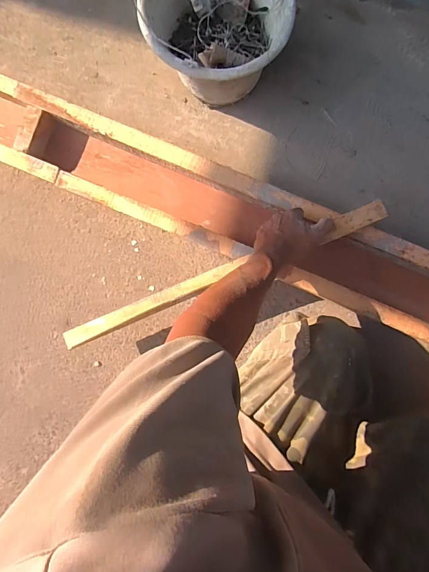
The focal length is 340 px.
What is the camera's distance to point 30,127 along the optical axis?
2.202ft

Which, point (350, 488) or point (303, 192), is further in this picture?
point (303, 192)

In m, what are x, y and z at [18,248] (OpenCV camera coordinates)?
(-0.417, -0.080, 0.737)

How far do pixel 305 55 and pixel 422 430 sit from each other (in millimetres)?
730

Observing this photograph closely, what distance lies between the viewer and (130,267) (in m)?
0.724

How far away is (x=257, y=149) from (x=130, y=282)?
388 millimetres

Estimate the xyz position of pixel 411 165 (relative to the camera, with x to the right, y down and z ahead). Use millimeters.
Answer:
(401, -246, 688)

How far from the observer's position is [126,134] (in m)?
0.657

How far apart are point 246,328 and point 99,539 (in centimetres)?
30.9

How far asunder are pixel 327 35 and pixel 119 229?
0.593m

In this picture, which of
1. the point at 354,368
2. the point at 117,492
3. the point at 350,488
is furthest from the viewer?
the point at 354,368

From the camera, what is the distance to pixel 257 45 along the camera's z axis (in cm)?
61.6

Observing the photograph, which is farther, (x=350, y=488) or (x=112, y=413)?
(x=350, y=488)

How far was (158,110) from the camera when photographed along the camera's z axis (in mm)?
729

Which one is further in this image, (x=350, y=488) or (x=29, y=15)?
(x=29, y=15)

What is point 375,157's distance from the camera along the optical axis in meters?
0.695

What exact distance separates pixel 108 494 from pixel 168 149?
2.053ft

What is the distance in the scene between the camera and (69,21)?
0.743m

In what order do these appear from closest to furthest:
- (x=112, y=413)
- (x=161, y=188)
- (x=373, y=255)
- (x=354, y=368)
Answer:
1. (x=112, y=413)
2. (x=354, y=368)
3. (x=373, y=255)
4. (x=161, y=188)

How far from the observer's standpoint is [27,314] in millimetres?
734

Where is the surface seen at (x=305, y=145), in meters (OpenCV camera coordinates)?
(0.190, -0.295, 0.709)

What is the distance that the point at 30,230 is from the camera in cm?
73.7

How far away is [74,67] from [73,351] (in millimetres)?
616
